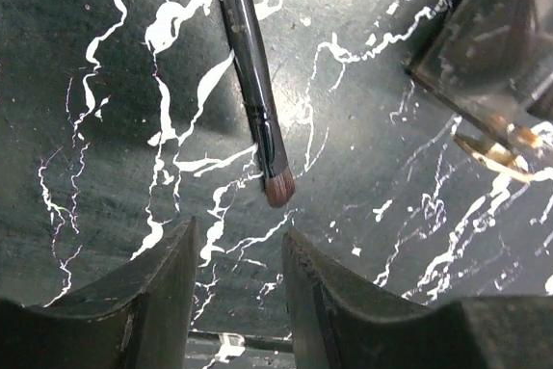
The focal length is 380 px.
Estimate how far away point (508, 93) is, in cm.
13.1
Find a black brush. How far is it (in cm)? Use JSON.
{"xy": [244, 34], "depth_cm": 15.1}
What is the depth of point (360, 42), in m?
0.164
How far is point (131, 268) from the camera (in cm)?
9.5
